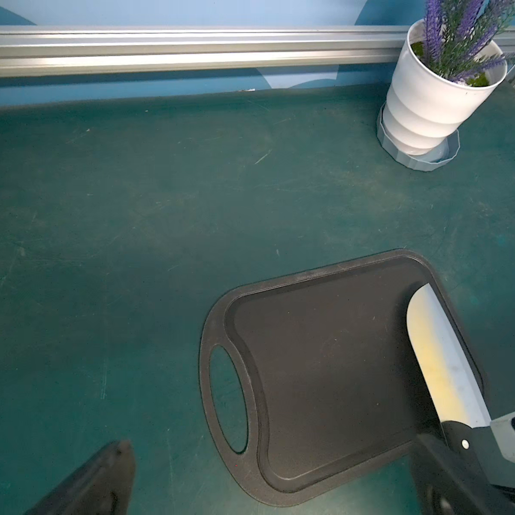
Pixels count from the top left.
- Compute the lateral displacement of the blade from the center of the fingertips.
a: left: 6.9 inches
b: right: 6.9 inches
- b
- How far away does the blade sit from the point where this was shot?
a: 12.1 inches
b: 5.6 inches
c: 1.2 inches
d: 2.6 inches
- a
